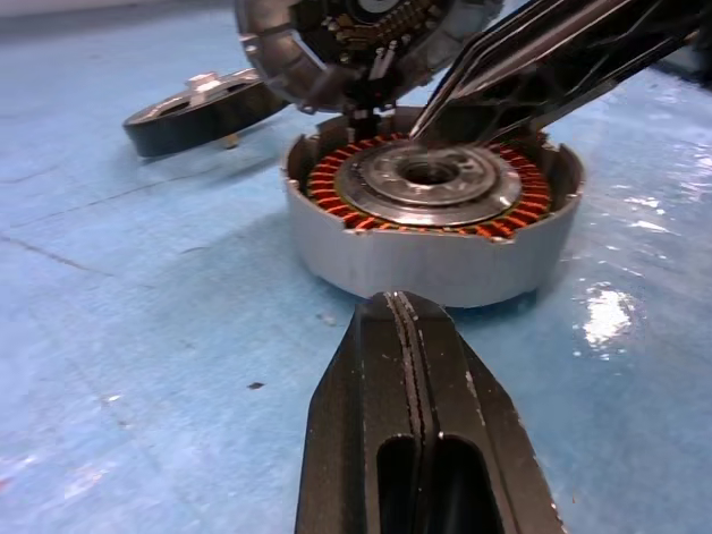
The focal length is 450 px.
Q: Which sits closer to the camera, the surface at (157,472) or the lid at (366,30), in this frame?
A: surface at (157,472)
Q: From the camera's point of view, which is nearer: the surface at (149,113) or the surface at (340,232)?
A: surface at (340,232)
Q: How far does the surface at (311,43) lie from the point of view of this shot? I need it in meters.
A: 0.144
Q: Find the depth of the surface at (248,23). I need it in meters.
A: 0.129
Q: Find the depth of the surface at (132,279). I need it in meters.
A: 0.150
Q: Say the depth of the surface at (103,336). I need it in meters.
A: 0.130
